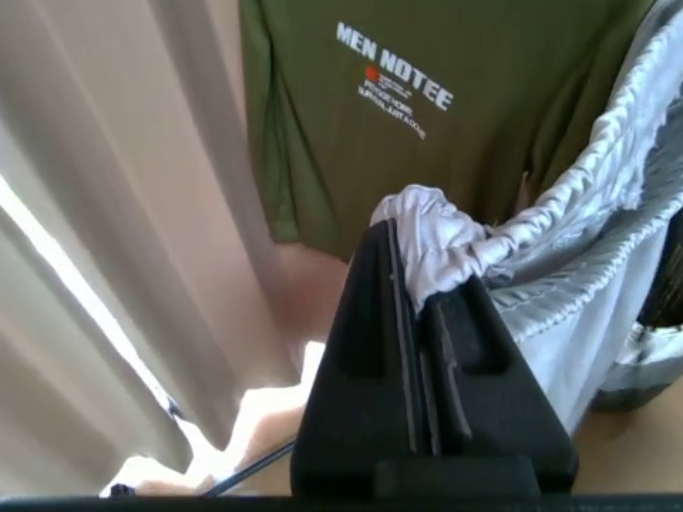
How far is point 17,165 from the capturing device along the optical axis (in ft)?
1.483

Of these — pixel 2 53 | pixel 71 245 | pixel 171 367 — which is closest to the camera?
pixel 2 53

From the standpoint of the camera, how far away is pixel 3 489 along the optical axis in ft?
2.425

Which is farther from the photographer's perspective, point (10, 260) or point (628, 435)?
point (628, 435)

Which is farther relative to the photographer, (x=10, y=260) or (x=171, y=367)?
(x=171, y=367)

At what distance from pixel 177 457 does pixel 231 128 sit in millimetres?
675

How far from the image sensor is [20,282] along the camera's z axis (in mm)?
559

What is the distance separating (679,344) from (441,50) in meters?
0.618

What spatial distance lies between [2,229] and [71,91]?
0.532ft

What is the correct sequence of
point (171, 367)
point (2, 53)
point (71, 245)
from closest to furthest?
1. point (2, 53)
2. point (71, 245)
3. point (171, 367)

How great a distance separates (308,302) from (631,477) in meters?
0.738

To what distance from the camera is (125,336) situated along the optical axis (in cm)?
66.8

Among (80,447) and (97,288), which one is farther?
(80,447)

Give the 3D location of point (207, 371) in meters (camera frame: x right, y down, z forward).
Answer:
(-0.243, 0.209, 0.843)

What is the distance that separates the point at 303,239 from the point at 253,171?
12.9cm

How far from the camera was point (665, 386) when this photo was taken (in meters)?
0.862

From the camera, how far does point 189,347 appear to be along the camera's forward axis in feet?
2.564

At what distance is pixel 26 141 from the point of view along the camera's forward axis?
443 millimetres

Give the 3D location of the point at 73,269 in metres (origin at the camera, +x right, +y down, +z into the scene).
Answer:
(-0.317, 0.016, 0.560)

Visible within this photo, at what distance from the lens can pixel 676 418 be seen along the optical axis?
3.138 ft

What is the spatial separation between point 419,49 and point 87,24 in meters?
0.315

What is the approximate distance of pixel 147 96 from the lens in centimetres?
49.1

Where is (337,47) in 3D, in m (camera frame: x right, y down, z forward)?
(-0.004, -0.181, 0.402)
